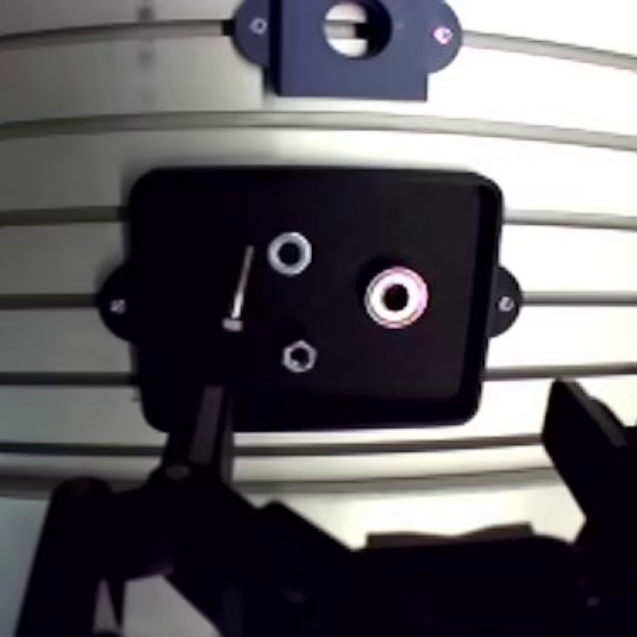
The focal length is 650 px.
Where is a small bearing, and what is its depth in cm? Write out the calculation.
Pixel: (292, 251)
Edges: (268, 254), (312, 254)
Apparent span = 312 − 268 = 44 px
Physical span ≈ 2.4 cm
Depth = focal length × physical span / apparent span = 650 × 2.4 / 44 = 35.5 cm
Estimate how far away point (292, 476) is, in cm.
41.1
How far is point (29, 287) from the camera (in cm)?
35.6
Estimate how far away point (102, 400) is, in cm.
38.5
